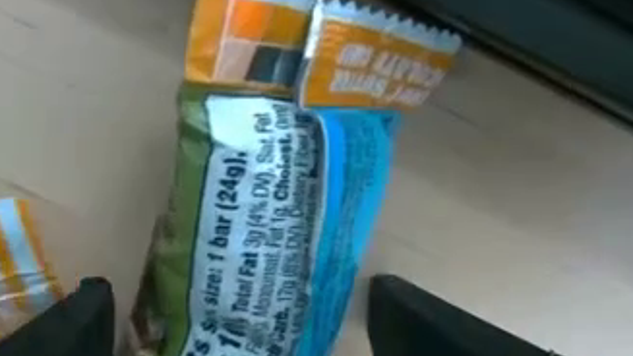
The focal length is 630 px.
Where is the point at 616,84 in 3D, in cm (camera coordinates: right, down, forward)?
(3.9, -1.2, 9.3)

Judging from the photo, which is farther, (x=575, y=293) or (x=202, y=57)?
(x=575, y=293)

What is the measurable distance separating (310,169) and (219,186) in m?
0.011

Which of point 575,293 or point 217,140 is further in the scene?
point 575,293

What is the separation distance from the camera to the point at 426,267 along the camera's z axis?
0.107 meters

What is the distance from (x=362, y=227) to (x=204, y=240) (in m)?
0.024

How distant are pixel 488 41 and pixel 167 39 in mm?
45

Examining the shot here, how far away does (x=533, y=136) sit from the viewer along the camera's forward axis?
10.3 centimetres

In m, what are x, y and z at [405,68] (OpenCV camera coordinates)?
(0.011, -0.015, 0.090)

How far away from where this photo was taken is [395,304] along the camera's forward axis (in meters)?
0.099

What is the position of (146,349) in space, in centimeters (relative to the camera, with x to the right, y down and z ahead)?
(-2.5, 2.5, 9.0)

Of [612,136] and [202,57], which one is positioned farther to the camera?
[612,136]

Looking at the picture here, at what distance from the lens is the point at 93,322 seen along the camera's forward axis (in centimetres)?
8.3

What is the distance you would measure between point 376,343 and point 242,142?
0.049 m

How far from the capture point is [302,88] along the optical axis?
7.8cm

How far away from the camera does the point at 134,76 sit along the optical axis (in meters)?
0.094

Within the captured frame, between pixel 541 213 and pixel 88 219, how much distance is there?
0.072 meters

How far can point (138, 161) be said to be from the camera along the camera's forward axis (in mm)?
97

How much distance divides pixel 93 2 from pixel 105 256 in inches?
1.59

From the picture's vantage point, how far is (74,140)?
0.311ft

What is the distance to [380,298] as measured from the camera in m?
0.105
